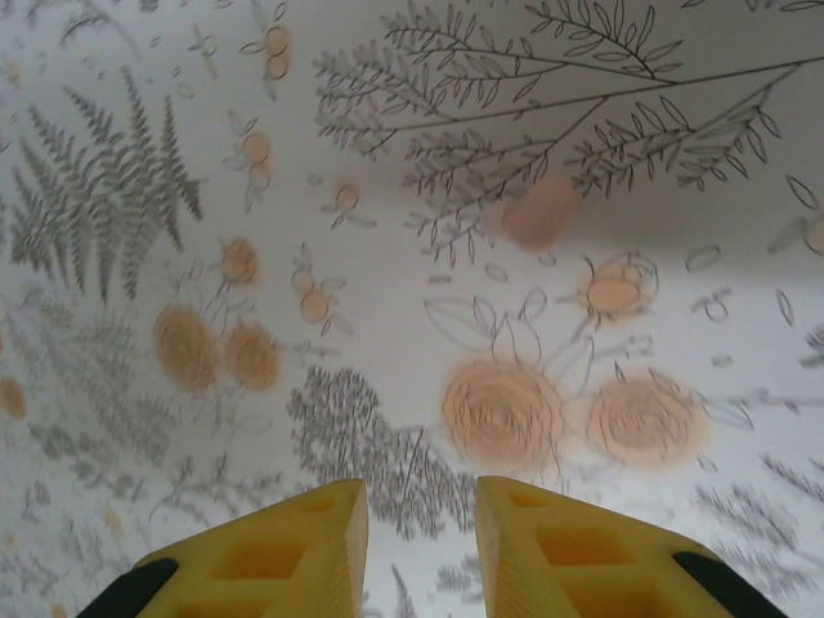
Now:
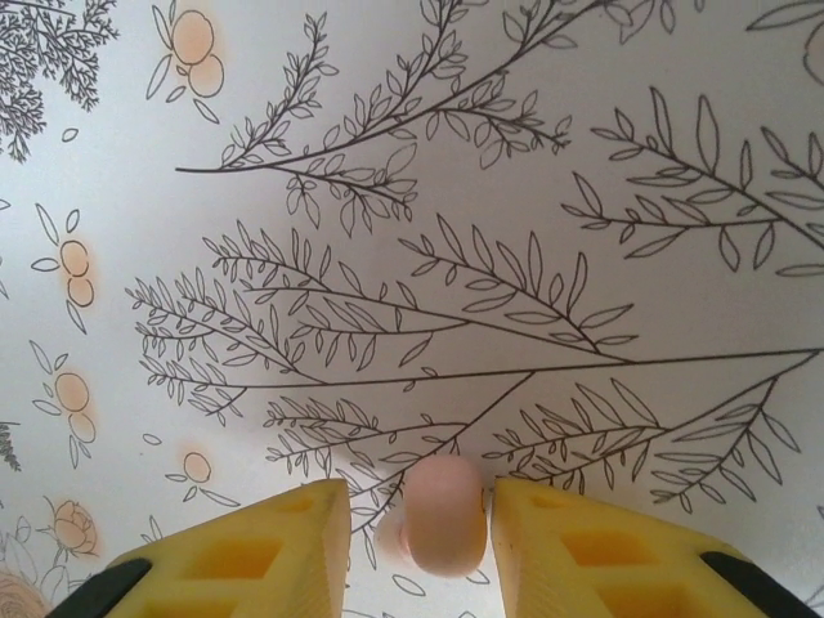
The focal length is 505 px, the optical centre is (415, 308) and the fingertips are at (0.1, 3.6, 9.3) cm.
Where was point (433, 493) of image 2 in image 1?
[524, 200]
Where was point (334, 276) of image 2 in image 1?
[475, 37]
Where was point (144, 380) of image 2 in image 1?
[316, 133]
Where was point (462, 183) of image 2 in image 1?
out of view
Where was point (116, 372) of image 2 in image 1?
[295, 129]
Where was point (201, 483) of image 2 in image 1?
[348, 211]
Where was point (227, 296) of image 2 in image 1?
[392, 60]
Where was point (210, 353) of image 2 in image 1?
[372, 106]
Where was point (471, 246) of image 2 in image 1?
[576, 7]
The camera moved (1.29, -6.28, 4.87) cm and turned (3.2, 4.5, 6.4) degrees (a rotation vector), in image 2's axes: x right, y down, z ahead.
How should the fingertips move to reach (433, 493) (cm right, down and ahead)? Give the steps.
Match in image 1: (524, 200)
Lens distortion: small
Corrected for the turn = (524, 200) rotated by (-3.2, -4.5, -6.4) degrees = (471, 221)
Disparity in y = 221 - 493 = -272 px
Pixels from centre = 221 - 308 = -87 px
Depth = (focal length * move down - pixels from centre * move ahead) / disparity = (505 * (-6.28) - (-87) * 4.87) / (-272) = (-3171.4 - (-423.69)) / (-272) = -2747.71 / (-272) = 10.1 cm
Right of the camera = (x - centre x) * depth / focal length = (433 - 415) * 10.1 / 505 = 0.4 cm
Down from the camera = (y - centre y) * depth / focal length = (493 - 308) * 10.1 / 505 = 3.7 cm
Offset = (right, down, depth) - fingertips = (0.4, 3.7, 10.1) - (0.1, 3.6, 9.3) = (0.3, 0.1, 0.8) cm
Between the fingers? maybe
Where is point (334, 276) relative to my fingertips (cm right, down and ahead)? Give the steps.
Match in image 1: (475, 37)
Lens distortion: small
Corrected for the turn = (475, 37) rotated by (-3.2, -4.5, -6.4) degrees = (406, 71)
Disparity in y = 71 - 276 = -205 px
Pixels from centre = 71 - 308 = -237 px
Depth = (focal length * move down - pixels from centre * move ahead) / disparity = (505 * (-6.28) - (-237) * 4.87) / (-205) = (-3171.4 - (-1154.19)) / (-205) = -2017.21 / (-205) = 9.8 cm
Right of the camera = (x - centre x) * depth / focal length = (334 - 415) * 9.8 / 505 = -1.6 cm
Down from the camera = (y - centre y) * depth / focal length = (276 - 308) * 9.8 / 505 = -0.6 cm
Offset = (right, down, depth) - fingertips = (-1.6, -0.6, 9.8) - (0.1, 3.6, 9.3) = (-1.7, -4.2, 0.5) cm
Between the fingers? no
